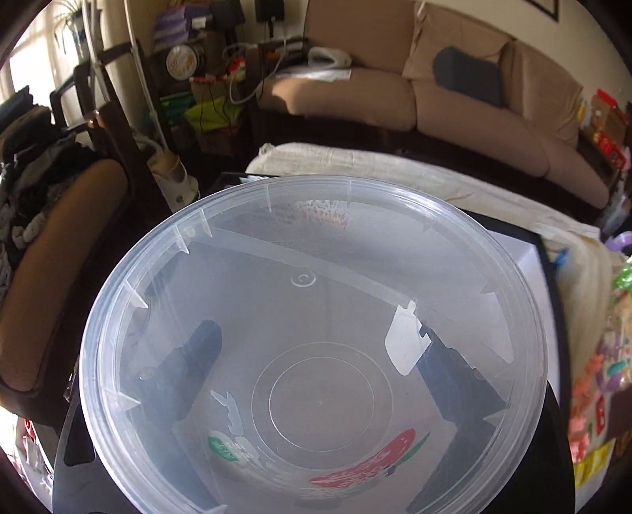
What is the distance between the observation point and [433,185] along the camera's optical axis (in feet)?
1.208

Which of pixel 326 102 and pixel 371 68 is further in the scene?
pixel 371 68

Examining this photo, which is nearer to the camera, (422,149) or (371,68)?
(422,149)

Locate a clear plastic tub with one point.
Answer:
(316, 348)

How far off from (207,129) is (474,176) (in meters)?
1.235

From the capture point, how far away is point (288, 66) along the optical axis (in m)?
0.901

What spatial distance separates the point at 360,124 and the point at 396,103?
16.1 centimetres

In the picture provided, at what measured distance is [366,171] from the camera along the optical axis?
0.388 meters

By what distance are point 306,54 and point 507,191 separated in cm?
118.6

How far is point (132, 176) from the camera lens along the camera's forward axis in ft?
1.851

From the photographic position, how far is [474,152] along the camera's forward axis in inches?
28.30

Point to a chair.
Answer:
(59, 245)

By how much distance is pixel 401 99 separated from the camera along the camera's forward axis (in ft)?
2.386

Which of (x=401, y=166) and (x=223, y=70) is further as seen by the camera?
(x=223, y=70)

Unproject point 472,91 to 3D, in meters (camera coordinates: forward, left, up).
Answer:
(0.760, -0.741, 0.762)

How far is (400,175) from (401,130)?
0.533 meters

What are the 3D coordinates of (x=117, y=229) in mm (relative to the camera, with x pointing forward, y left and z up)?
(543, 579, 74)

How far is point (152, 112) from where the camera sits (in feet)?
2.484

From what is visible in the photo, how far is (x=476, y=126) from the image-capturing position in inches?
26.03
